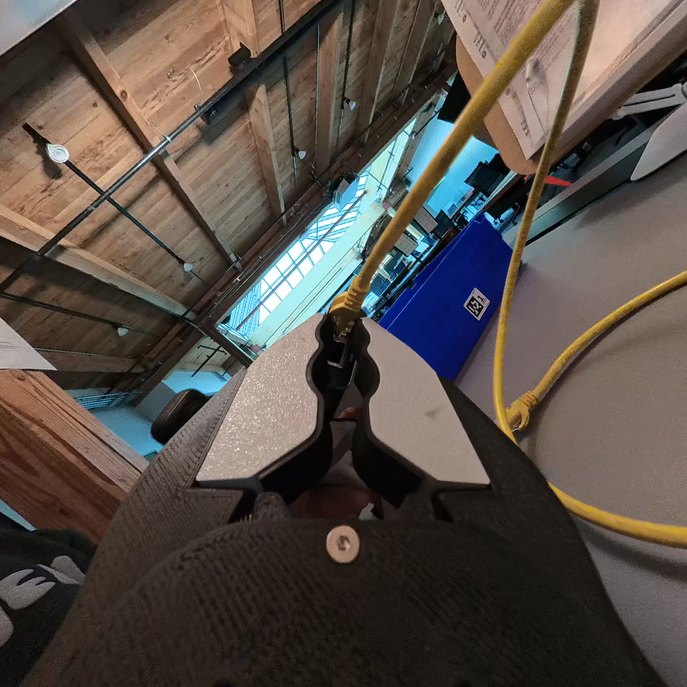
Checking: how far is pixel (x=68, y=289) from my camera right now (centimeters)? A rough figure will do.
Looks like 311 cm.
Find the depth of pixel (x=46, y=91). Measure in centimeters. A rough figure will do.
About 194 cm.
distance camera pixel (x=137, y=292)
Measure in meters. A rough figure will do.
It's roughly 3.59 m from the lens.
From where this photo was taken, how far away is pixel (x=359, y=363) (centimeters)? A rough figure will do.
Roughly 11 cm from the viewpoint.
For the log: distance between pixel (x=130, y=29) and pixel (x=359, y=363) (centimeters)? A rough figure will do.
approx 335 cm
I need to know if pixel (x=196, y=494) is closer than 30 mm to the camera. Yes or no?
no
